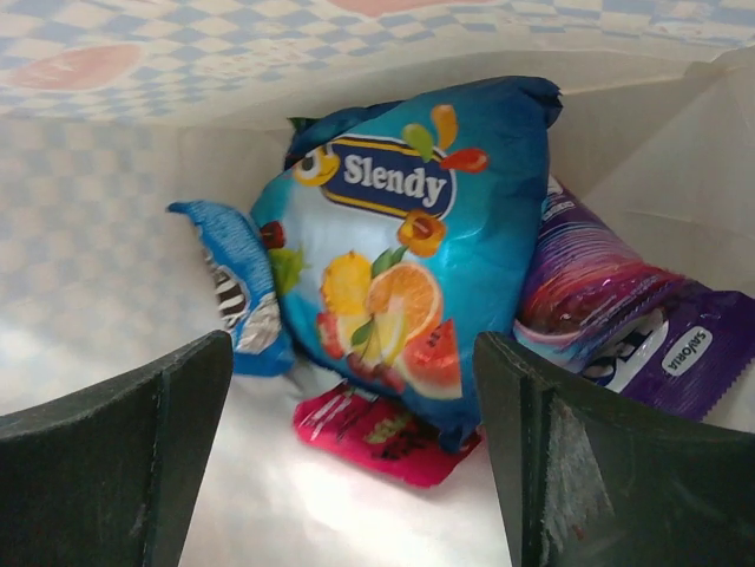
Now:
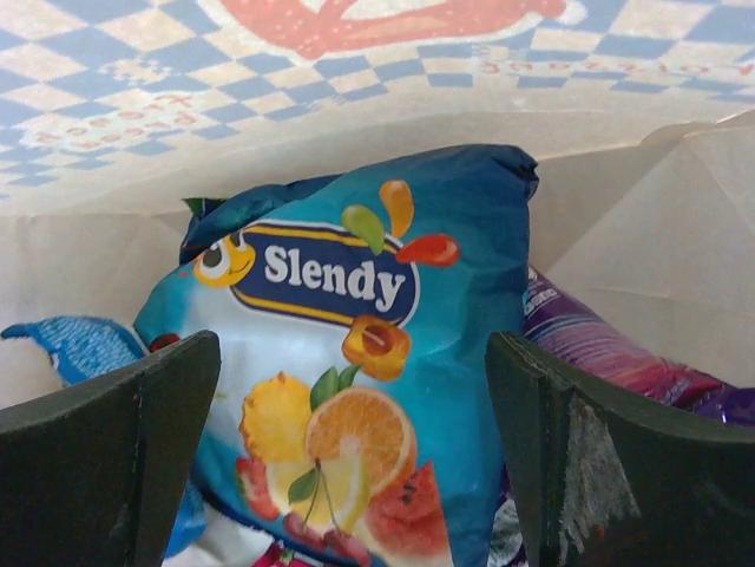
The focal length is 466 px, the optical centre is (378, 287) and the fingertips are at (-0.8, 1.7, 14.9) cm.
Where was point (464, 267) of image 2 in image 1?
[491, 174]
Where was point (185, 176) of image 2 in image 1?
[294, 97]
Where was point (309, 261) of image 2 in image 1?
[377, 167]
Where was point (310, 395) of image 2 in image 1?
[371, 267]
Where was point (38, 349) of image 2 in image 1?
[189, 220]
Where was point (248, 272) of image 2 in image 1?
[333, 175]
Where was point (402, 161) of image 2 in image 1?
[453, 89]
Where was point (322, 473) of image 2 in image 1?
[375, 323]
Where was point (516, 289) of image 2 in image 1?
[534, 196]
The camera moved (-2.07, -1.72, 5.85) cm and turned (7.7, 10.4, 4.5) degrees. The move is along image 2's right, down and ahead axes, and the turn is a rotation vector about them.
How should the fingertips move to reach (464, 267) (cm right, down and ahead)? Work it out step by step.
Same point in image 1: (491, 174)
Lens distortion: small
Without the rotation = (491, 174) rotated by (-7.7, -10.4, -4.5) degrees = (396, 236)
Parallax in x = 396 - 464 = -68 px
Pixels from centre = 396 - 378 = 18 px
Depth = (focal length × move right - pixels from centre × move ahead) / parallax = (466 × (-2.07) - 18 × 5.85) / (-68) = (-964.62 - 105.3) / (-68) = -1069.92 / (-68) = 15.7 cm
Right of the camera = (x - centre x) × depth / focal length = (464 - 378) × 15.7 / 466 = 2.9 cm
Down from the camera = (y - centre y) × depth / focal length = (267 - 287) × 15.7 / 466 = -0.7 cm
Offset = (right, down, depth) - fingertips = (2.9, -0.7, 15.7) - (-0.8, 1.7, 14.9) = (3.7, -2.4, 0.8) cm
If I closed now, would that point be between the fingertips? no
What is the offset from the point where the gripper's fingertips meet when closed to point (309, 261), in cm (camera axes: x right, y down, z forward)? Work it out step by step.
Same point in image 1: (377, 167)
Lens distortion: small
Without the rotation = (377, 167) rotated by (-7.7, -10.4, -4.5) degrees = (286, 234)
Parallax in y = 234 - 261 = -27 px
Pixels from centre = 234 - 287 = -53 px
Depth = (focal length × move down - pixels from centre × move ahead) / parallax = (466 × (-1.72) - (-53) × 5.85) / (-27) = (-801.52 - (-310.05)) / (-27) = -491.47 / (-27) = 18.2 cm
Right of the camera = (x - centre x) × depth / focal length = (309 - 378) × 18.2 / 466 = -2.7 cm
Down from the camera = (y - centre y) × depth / focal length = (261 - 287) × 18.2 / 466 = -1.0 cm
Offset = (right, down, depth) - fingertips = (-2.7, -1.0, 18.2) - (-0.8, 1.7, 14.9) = (-1.9, -2.7, 3.3) cm
If I closed now, would that point be between the fingertips? no
